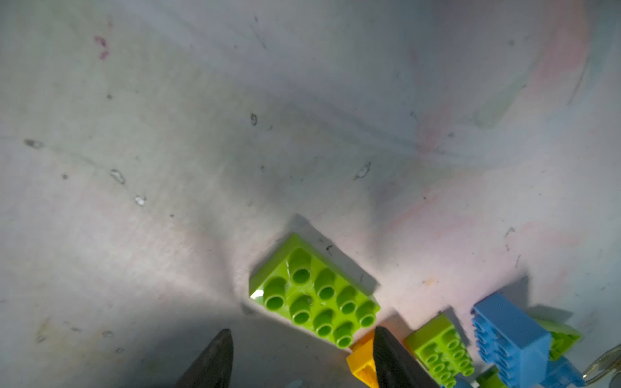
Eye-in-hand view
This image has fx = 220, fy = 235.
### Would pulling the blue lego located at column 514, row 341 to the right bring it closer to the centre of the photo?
No.

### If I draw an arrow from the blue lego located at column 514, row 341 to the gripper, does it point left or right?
Left.

